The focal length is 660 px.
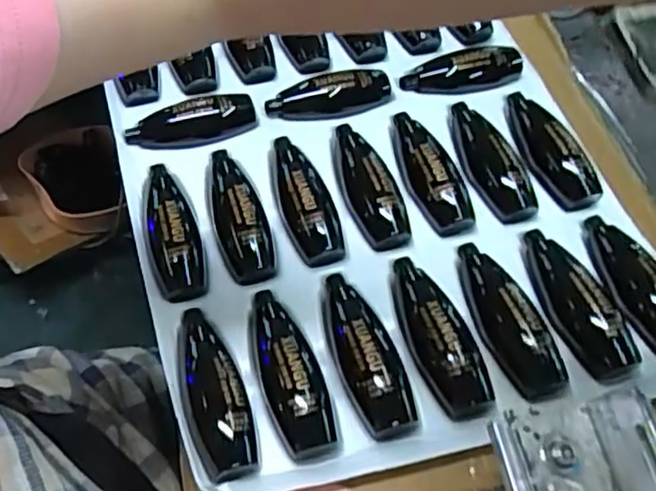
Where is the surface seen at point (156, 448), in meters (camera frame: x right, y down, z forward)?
(-0.154, 0.172, 0.589)

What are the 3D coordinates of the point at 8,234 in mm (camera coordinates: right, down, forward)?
(-594, -16, 1141)

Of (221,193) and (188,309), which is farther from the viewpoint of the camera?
(221,193)

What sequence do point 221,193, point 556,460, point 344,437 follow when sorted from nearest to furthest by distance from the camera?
1. point 556,460
2. point 344,437
3. point 221,193

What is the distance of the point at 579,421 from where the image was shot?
331 millimetres

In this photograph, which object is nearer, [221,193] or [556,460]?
[556,460]

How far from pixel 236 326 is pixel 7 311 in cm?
99.3

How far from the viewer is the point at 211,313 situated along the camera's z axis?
0.455 meters

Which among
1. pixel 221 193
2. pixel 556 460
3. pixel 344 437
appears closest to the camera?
pixel 556 460

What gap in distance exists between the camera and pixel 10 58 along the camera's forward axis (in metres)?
0.172

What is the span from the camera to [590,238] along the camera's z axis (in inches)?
21.21

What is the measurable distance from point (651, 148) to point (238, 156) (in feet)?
1.171

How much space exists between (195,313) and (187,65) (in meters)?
0.214

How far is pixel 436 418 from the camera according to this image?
1.474 ft

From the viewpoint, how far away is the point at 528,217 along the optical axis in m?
0.529

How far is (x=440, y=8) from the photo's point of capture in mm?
194

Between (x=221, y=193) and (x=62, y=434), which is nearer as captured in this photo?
(x=62, y=434)

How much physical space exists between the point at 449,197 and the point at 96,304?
3.120 feet

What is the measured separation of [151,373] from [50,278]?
2.364ft

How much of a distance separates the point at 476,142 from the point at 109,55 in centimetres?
41.7

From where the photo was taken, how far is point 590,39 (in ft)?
2.172

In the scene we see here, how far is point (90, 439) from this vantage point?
49.7cm

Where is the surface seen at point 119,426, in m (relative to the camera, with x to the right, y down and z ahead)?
(-0.184, 0.154, 0.578)
